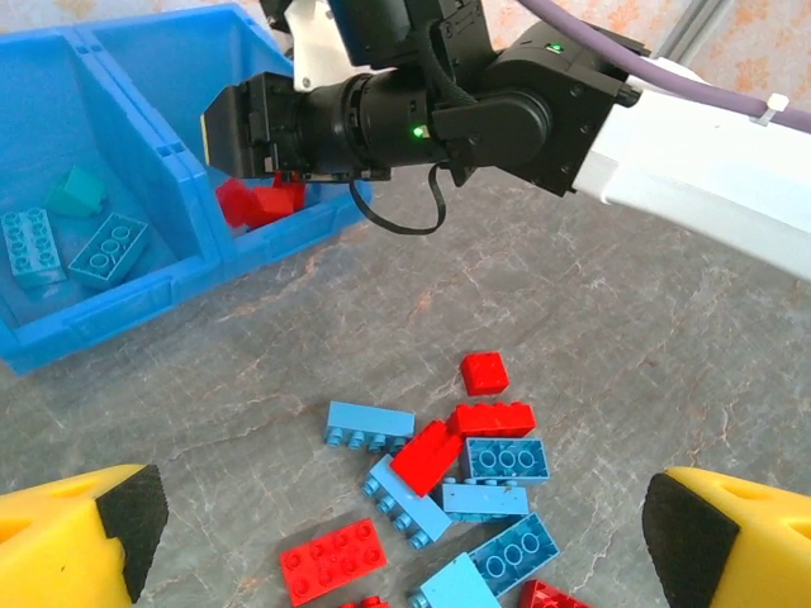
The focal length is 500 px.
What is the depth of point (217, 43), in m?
0.49
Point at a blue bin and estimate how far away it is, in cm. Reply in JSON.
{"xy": [108, 98], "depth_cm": 38.5}
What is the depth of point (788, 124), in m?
0.21
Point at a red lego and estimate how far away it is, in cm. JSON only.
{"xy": [319, 566], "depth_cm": 31.4}
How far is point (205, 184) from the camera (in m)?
0.36
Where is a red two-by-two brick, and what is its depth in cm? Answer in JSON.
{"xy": [483, 418], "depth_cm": 38.6}
